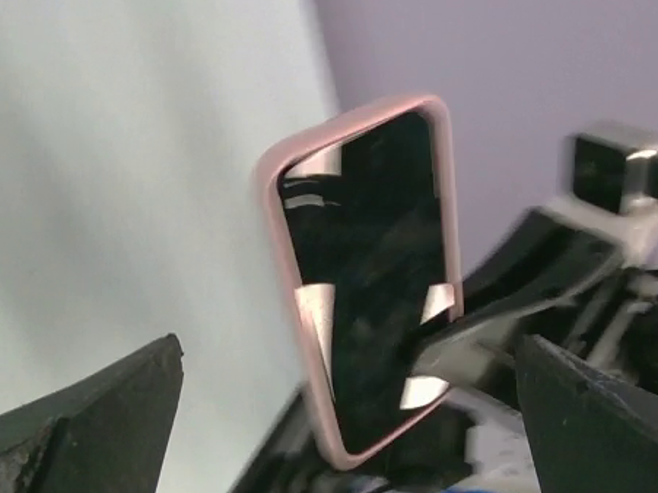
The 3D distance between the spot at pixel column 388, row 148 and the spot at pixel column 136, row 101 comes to 26.5 centimeters.
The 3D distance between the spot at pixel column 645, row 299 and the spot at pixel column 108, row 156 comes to 33.0 centimeters.
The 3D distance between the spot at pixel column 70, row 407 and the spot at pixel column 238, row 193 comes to 41.7 centimeters.
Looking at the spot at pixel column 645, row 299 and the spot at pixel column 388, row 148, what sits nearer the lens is the spot at pixel column 388, row 148.
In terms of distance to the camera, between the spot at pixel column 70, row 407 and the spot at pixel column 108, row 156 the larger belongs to the spot at pixel column 108, row 156.
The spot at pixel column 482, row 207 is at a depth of 75.4 centimeters.
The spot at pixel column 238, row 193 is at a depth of 50.6 centimeters.
